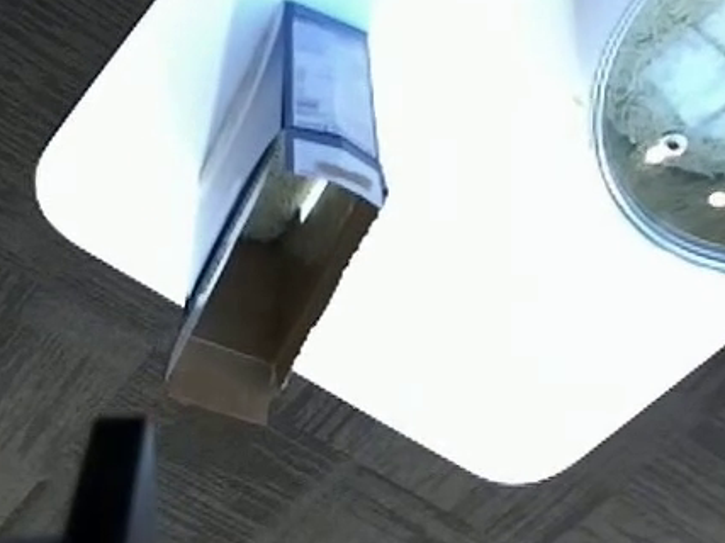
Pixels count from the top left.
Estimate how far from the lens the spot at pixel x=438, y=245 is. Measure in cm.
About 65.4 centimetres from the camera.
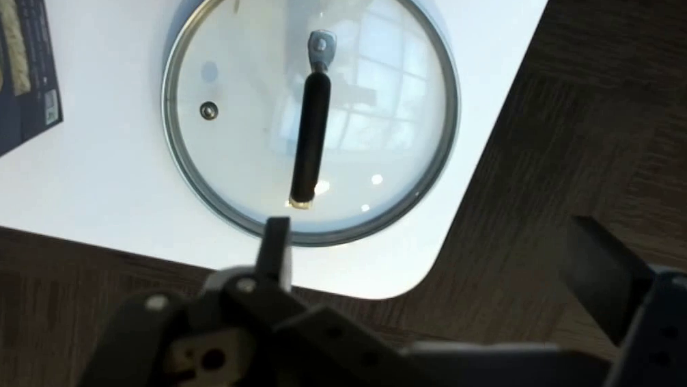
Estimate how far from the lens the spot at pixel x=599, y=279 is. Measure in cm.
About 14.0 centimetres from the camera.
